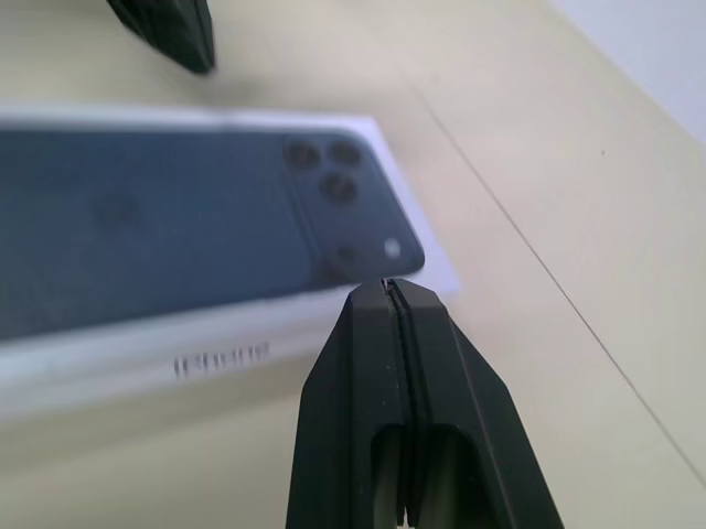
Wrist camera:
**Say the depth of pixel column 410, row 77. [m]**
0.303 m, roughly.

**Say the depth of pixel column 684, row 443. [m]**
0.184 m, roughly.

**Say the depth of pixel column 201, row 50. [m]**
0.171 m, roughly.

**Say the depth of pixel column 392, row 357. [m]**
0.066 m, roughly.

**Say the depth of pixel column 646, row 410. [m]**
0.188 m, roughly.

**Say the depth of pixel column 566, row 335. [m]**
0.199 m, roughly.

